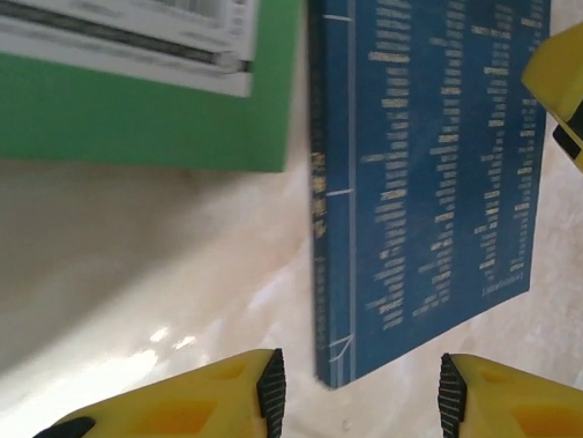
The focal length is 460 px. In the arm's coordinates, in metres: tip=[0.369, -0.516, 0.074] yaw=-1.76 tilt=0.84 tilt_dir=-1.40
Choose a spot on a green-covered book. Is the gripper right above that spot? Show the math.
Green-covered book: at (136, 124)
Going straight down, the gripper lands at: (235, 306)
Error right in the image ≈ -0.028 m
Error up in the image ≈ 0.051 m
Image right, in the arm's axes = (cos(yaw), sin(yaw)) = (cos(-1.76), sin(-1.76)) = (-0.188, -0.982)
Image up, in the arm's axes = (-sin(yaw), cos(yaw)) = (0.982, -0.188)
Move = error right · image right + error up · image up = -0.028 · (-0.188, -0.982) + 0.051 · (0.982, -0.188) = (0.055, 0.018) m
New position = tip + move = (0.369, -0.516) + (0.055, 0.018) = (0.424, -0.498) m
Length of the move = √(0.055² + 0.018²) = 0.058 m
Lined up (within 0.02 m)? 0.058 ≥ 0.02, so no
